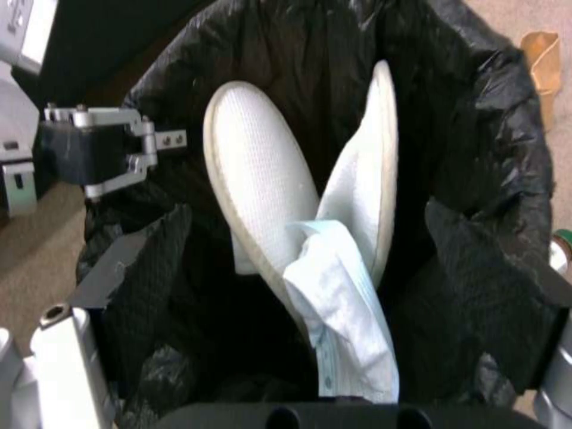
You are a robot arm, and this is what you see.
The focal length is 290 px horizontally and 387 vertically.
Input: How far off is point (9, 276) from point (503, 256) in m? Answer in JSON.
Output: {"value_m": 0.940}
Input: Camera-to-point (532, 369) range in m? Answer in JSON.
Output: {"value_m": 0.074}
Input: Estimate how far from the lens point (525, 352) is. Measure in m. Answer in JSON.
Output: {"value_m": 0.076}
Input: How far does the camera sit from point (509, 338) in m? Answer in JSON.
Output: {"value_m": 0.082}
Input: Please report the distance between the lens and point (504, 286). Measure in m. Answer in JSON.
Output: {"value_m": 0.082}
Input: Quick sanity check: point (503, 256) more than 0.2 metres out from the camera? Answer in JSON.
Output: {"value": false}
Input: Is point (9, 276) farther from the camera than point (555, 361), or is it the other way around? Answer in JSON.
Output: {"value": "point (9, 276)"}
